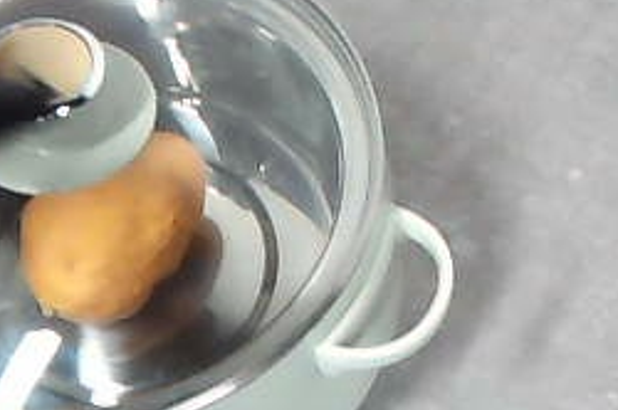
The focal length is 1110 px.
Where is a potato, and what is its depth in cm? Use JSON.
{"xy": [100, 243], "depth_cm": 46.2}
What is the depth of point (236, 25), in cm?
48.4
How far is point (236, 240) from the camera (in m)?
0.527
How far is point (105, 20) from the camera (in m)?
0.485
